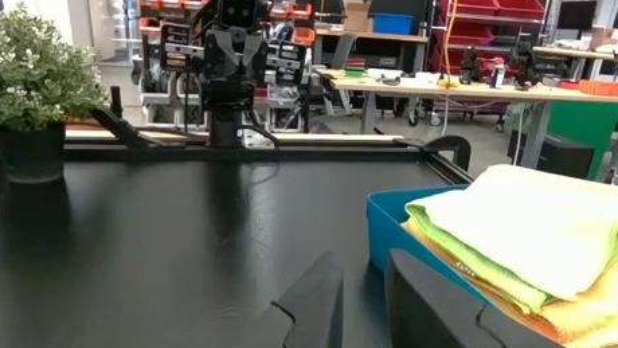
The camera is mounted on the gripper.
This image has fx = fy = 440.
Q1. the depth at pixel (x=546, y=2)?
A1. 4788 mm

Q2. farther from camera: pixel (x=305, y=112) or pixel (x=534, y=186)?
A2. pixel (x=305, y=112)

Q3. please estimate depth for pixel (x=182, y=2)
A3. 2371 mm

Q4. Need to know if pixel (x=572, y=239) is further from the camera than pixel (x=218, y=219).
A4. no

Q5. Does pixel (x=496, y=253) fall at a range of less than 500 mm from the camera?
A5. yes

